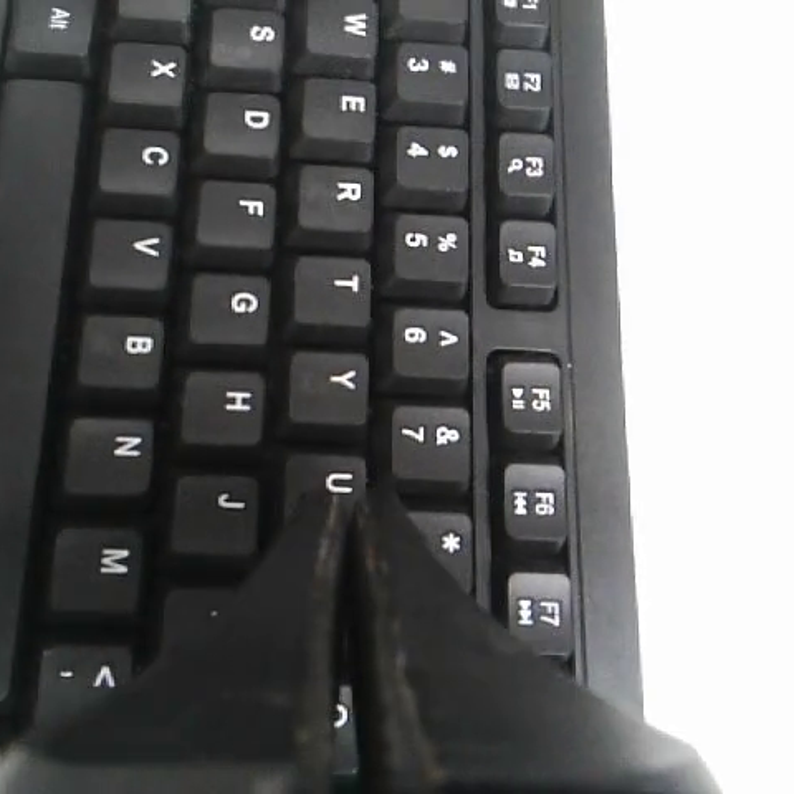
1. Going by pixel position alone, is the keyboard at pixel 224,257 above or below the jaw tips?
Above.
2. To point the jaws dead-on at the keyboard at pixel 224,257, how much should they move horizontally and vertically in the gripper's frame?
Left 0.023 m; up 0.038 m.
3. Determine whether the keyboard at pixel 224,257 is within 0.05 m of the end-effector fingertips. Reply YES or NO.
NO.
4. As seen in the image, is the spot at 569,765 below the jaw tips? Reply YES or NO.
YES.
